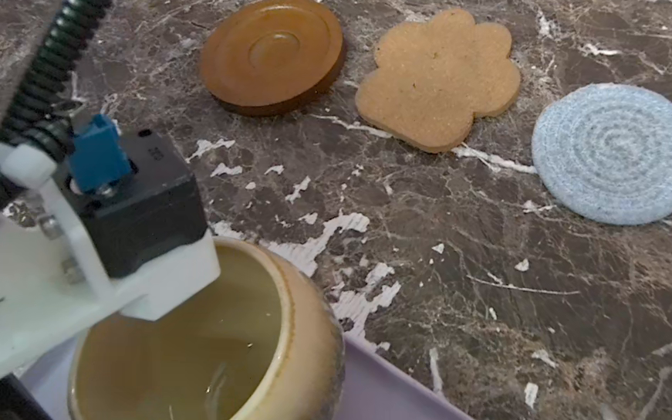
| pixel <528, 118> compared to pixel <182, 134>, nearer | Pixel <528, 118>. |
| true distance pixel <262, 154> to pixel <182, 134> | 6.7 cm. |
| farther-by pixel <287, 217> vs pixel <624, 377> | 10.9 cm. |
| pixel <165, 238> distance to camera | 17.7 cm. |
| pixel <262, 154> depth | 39.0 cm. |
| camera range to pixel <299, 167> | 37.6 cm. |
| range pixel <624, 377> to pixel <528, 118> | 17.1 cm. |
